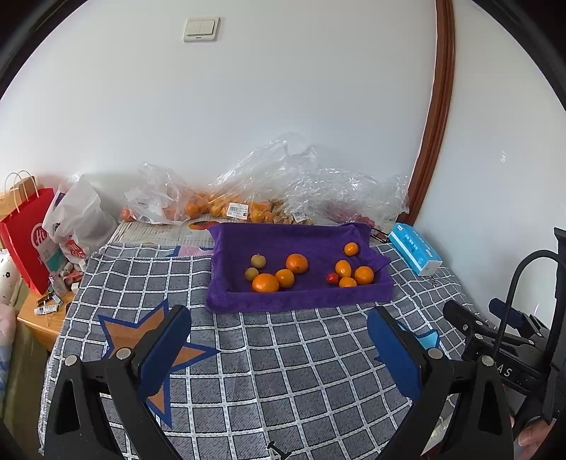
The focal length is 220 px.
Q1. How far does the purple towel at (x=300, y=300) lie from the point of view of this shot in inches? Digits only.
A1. 13.3

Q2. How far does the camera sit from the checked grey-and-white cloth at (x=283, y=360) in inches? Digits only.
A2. 10.5

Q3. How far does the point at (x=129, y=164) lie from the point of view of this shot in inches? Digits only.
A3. 19.4

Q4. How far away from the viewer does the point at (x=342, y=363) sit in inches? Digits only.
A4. 10.6

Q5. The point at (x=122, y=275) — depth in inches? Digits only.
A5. 12.8

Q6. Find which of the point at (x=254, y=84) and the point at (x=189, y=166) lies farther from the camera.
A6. point at (x=189, y=166)

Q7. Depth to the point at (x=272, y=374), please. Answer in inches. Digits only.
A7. 9.7

